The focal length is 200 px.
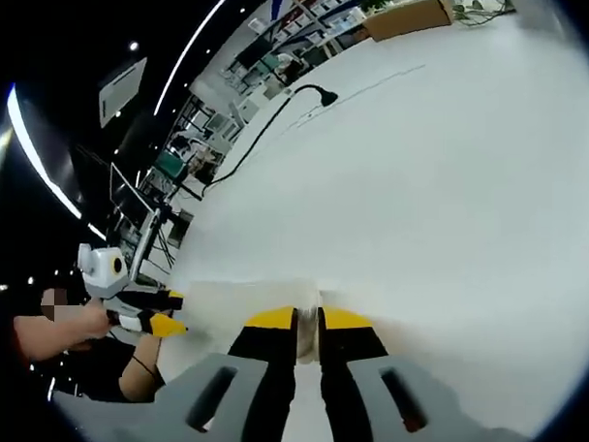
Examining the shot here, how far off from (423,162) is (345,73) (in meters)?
0.444

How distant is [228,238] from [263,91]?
13.868 feet

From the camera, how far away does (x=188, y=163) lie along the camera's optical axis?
5.803 feet

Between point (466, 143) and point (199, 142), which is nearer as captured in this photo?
point (466, 143)

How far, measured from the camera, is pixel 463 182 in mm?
115

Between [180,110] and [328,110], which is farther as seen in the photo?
[180,110]

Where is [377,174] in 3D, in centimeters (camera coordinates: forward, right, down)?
(18.4, 8.1, -4.5)

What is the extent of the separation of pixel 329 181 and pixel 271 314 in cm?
17.2

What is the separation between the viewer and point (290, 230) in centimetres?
23.4

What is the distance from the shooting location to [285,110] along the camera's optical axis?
0.575 meters

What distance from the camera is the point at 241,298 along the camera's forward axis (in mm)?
184

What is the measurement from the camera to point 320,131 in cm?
32.1

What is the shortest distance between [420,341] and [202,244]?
17.19 inches

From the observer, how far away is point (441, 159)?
0.454 feet

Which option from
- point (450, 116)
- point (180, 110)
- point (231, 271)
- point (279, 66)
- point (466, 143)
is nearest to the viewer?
point (466, 143)

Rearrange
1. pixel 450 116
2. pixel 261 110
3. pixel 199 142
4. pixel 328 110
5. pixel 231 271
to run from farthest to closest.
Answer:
pixel 199 142
pixel 261 110
pixel 328 110
pixel 231 271
pixel 450 116

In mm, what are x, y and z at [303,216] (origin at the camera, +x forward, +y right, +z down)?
(230, 10, -5)

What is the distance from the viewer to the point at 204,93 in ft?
15.380

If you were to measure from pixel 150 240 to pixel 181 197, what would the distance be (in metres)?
1.505

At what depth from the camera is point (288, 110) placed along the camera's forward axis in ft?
1.823

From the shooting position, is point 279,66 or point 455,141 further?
point 279,66

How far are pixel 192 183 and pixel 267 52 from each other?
317.7 centimetres

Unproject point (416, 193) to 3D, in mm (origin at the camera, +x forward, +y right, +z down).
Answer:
(144, 99, -22)
